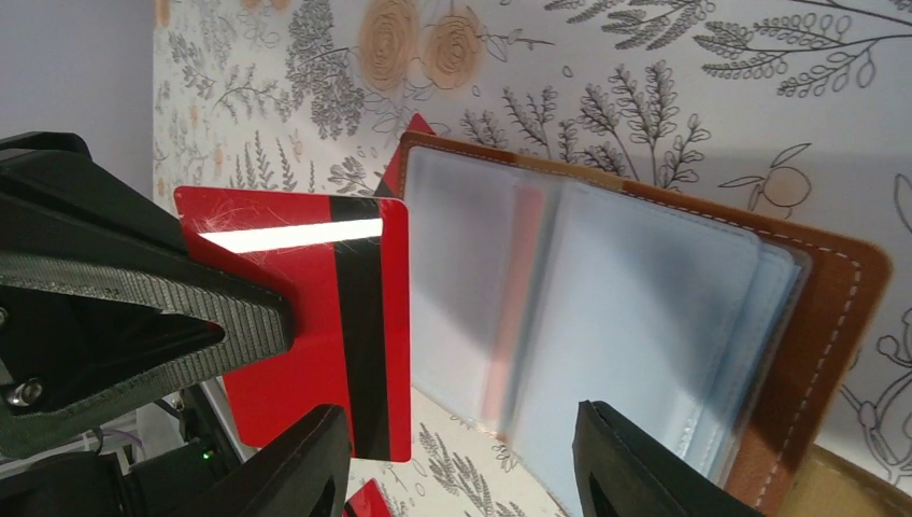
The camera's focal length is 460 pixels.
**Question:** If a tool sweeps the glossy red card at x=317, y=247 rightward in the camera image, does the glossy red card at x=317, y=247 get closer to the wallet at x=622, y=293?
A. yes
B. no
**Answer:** A

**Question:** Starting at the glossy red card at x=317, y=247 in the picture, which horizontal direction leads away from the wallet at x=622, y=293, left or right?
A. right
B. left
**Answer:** B

